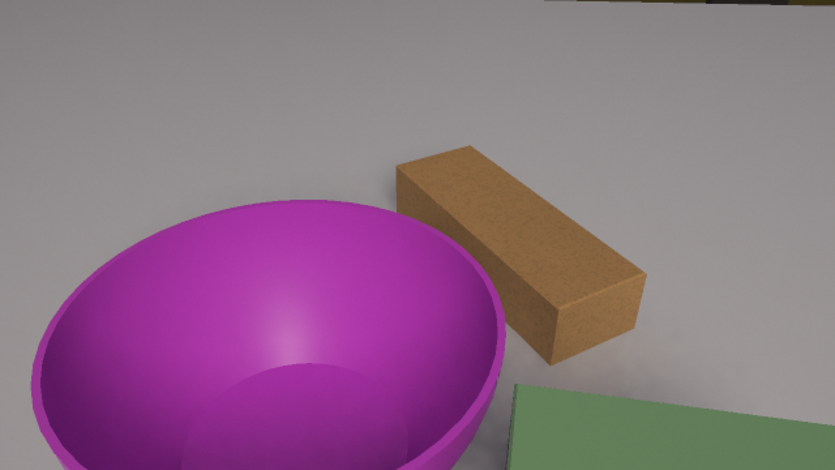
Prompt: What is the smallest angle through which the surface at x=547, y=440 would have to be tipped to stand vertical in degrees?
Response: about 90 deg

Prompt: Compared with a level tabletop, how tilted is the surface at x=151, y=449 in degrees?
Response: about 54 deg

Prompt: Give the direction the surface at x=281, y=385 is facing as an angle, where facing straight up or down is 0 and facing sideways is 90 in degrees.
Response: about 0 deg

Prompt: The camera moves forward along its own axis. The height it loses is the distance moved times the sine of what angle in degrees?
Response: about 34 deg

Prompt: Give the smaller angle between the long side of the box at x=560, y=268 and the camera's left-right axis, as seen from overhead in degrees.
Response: about 60 deg

